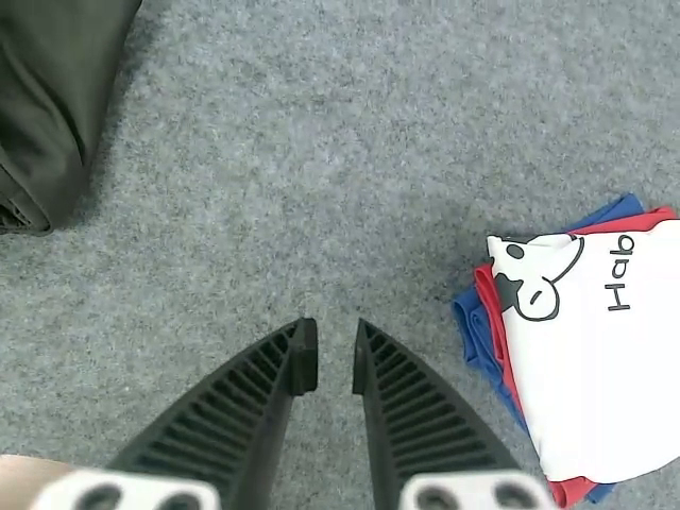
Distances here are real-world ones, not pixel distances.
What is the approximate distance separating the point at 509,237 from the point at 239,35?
21.0 centimetres

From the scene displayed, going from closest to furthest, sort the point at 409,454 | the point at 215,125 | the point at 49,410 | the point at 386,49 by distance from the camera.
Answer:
1. the point at 409,454
2. the point at 49,410
3. the point at 215,125
4. the point at 386,49

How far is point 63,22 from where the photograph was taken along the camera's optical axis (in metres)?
0.253

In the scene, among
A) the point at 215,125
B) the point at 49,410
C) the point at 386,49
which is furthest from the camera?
the point at 386,49

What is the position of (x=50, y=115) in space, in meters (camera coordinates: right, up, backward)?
(-0.155, 0.073, -0.249)

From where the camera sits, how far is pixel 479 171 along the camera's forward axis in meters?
0.333

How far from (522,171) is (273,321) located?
8.01 inches

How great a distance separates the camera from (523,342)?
27.7 centimetres

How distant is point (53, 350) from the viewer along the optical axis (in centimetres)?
25.6

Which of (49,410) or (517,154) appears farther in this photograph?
(517,154)

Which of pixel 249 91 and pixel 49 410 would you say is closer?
pixel 49 410

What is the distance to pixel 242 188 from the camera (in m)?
0.289

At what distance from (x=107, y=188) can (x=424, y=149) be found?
0.196 meters

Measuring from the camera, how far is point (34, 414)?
24.9cm

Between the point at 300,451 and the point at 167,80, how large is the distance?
0.230 m

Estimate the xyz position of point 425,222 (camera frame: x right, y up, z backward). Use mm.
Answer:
(50, 22, -318)

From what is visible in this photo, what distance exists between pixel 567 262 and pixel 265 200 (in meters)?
0.187

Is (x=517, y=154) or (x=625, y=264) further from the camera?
(x=517, y=154)

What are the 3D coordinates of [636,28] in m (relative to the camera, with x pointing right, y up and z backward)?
(0.229, 0.182, -0.382)

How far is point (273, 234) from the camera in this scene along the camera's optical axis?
11.48 inches

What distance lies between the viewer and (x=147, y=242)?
10.73 inches

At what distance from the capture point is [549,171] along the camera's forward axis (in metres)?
0.348

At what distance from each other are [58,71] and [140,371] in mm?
165
